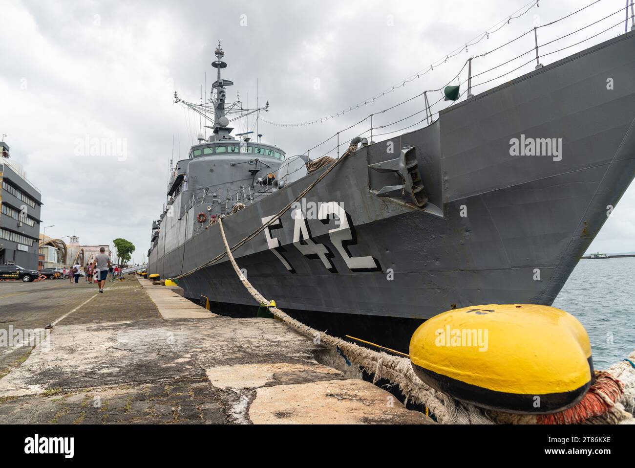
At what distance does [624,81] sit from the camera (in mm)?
3695

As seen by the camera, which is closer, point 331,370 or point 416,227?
point 331,370

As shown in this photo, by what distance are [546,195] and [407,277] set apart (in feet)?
6.51

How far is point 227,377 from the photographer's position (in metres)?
2.56

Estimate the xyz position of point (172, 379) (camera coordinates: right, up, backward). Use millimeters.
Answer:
(-942, -947, -2529)

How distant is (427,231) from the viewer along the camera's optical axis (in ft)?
16.5

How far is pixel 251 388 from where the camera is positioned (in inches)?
92.2

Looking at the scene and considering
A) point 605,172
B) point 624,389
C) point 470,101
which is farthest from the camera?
point 470,101

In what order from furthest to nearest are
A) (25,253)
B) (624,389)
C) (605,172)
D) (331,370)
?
(25,253)
(605,172)
(331,370)
(624,389)

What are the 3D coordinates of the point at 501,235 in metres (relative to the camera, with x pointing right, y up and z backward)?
(2.13, -0.02, -4.51)

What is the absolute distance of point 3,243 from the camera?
35.8 metres

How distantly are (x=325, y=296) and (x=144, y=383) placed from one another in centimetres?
467

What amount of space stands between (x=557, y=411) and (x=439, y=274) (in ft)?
11.5

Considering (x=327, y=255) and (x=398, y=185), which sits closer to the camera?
(x=398, y=185)

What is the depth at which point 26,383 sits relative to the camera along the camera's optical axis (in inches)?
98.0

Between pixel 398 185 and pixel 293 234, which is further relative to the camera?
pixel 293 234

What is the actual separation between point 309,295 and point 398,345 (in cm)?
220

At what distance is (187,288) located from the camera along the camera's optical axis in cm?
1543

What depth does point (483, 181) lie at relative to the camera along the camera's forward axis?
14.9 feet

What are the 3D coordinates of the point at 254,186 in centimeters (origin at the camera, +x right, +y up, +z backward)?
(-206, 157, -1276)

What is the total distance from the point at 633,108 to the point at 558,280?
181 cm

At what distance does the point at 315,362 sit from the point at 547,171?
10.4 ft
